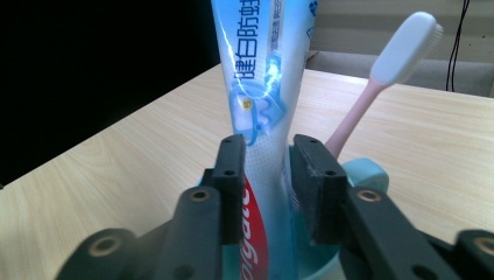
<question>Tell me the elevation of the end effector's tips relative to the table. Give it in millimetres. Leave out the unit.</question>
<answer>127</answer>
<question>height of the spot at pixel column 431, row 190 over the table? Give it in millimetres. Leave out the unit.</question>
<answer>0</answer>
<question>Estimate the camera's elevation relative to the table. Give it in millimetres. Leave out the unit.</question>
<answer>201</answer>
